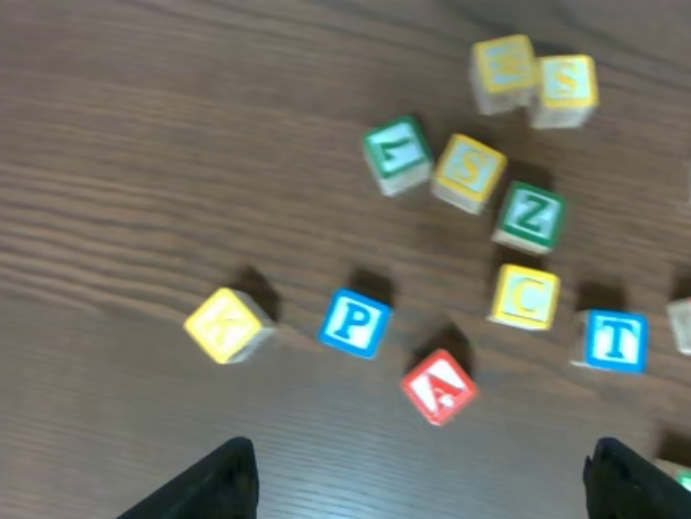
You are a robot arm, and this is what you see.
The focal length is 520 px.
Prompt: Suppose a hand presses on the camera-view left side of the green cube near (531, 221) and shoves it sideways; will the green cube near (531, 221) go toward the gripper or away from the gripper?
a) toward the gripper b) away from the gripper
Response: b

Prompt: In a selfie-style mirrored version of this photo, is the yellow cube near (525, 308) on the left side?
a) yes b) no
Response: a

Prompt: Splitting the image down the middle, would the right piece hold more or less of the yellow cube near (525, 308) than the left piece?
a) more b) less
Response: a

Prompt: Does moving the green cube near (531, 221) to the image centre require decreasing its x-coordinate?
a) yes b) no
Response: a

Prompt: In pixel coordinates with the origin at the top-left and y increasing downward, which has the smaller y value: the yellow block near (503, 54) or the green cube near (531, 221)?
a) the green cube b) the yellow block
Response: b

